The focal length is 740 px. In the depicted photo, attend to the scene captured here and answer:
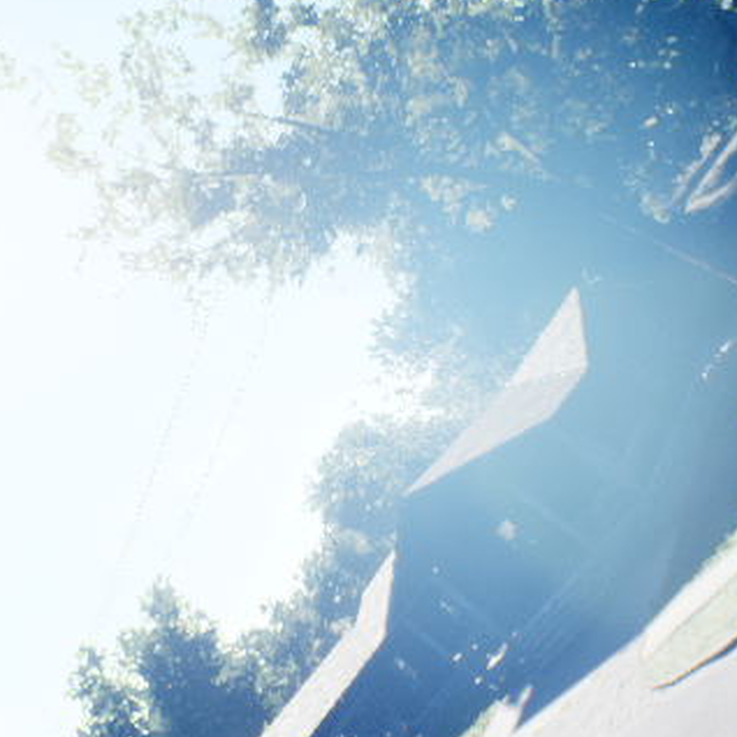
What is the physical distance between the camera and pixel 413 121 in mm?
24653

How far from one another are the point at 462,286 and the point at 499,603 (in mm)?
19347

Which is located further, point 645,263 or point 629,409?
point 645,263

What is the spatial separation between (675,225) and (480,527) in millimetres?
26669

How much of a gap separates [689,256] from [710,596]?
8.29 metres

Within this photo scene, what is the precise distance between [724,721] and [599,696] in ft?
20.2

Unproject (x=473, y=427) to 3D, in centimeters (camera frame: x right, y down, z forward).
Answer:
(399, 224, 2895)

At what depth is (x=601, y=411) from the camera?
2682 centimetres

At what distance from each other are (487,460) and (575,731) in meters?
8.65

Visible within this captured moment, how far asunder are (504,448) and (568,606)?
220 inches

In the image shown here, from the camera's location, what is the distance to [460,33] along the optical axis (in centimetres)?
1662

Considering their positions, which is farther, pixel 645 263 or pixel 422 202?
pixel 645 263

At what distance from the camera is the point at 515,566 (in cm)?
3061

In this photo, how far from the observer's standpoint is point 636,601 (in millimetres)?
19948

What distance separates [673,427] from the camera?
25.7 meters

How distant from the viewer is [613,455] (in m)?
27.3

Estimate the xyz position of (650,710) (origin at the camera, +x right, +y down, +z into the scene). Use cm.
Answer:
(509, 622, 1403)

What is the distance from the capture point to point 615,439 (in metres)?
26.9

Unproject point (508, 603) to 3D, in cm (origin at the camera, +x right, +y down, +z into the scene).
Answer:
(573, 970, 3138)

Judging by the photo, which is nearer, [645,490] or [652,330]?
[645,490]

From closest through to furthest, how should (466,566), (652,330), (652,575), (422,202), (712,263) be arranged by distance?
(712,263)
(652,575)
(466,566)
(652,330)
(422,202)

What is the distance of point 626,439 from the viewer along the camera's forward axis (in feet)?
87.7

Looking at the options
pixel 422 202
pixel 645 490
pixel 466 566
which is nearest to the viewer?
pixel 645 490
